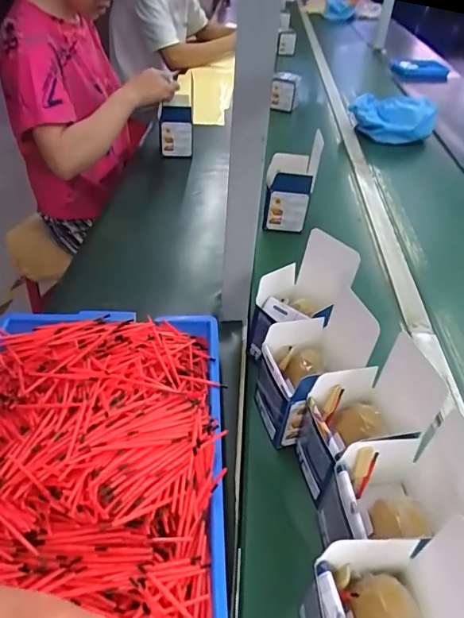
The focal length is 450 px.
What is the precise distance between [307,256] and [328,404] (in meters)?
0.202

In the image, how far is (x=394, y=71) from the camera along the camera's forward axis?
1981 mm

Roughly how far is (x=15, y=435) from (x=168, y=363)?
18.7 centimetres

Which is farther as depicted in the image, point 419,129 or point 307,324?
point 419,129

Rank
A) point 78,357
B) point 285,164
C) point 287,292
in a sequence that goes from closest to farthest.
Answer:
1. point 78,357
2. point 287,292
3. point 285,164

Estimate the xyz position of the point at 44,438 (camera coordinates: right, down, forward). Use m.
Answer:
(-0.182, 0.126, 0.433)

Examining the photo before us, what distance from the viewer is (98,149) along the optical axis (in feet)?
3.384

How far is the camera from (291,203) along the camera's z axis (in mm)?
874

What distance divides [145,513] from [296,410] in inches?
7.53

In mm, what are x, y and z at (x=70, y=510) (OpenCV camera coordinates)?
(-139, 173, 383)

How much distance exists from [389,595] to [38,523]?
11.65 inches

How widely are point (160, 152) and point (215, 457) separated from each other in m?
0.919

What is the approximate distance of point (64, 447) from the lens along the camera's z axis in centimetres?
42.1

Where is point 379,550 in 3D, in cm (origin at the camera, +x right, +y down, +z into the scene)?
(11.6, 19.1, 35.2)

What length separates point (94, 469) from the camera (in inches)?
15.87

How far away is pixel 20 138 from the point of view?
1009 mm

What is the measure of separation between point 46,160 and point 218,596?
3.333 feet

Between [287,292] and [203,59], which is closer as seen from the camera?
[287,292]

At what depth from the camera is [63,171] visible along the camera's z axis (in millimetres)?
1117

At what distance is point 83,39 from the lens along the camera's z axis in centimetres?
102.0

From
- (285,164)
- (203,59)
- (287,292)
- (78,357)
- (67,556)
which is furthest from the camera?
(203,59)

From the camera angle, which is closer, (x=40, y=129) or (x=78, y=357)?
(x=78, y=357)

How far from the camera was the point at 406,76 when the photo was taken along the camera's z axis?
1.918 meters
